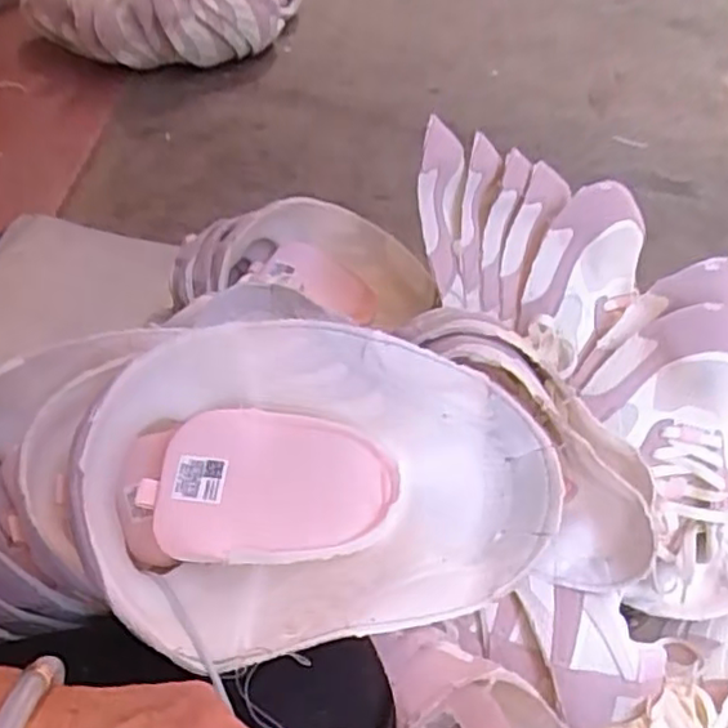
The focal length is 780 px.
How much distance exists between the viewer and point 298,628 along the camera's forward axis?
34.5 cm

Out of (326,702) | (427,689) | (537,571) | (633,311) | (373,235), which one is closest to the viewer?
(326,702)

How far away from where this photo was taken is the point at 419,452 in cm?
39.4

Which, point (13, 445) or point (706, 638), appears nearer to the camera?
point (13, 445)

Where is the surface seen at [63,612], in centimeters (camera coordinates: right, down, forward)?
(-16.5, 13.6, 40.6)

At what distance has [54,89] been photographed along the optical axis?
1480 mm

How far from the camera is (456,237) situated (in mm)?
643

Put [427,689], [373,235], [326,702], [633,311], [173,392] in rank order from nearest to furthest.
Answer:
[326,702] → [173,392] → [427,689] → [633,311] → [373,235]

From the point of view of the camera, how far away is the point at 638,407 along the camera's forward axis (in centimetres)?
60.2

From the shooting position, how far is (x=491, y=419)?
0.380 metres

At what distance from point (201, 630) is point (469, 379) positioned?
17.5 cm

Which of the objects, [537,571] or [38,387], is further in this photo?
[537,571]

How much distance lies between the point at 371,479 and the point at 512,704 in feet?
0.792

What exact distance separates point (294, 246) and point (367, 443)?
486 millimetres

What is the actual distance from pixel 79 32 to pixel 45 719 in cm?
145.7

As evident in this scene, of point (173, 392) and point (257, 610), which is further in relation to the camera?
point (173, 392)

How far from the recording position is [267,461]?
0.404m

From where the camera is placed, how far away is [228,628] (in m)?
0.356

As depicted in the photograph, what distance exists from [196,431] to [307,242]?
1.535 feet

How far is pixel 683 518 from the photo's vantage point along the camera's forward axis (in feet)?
1.947

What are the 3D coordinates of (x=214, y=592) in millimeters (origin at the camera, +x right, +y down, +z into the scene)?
(-76, 116, 381)

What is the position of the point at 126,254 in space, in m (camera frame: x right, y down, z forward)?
(-0.352, -0.157, 1.175)
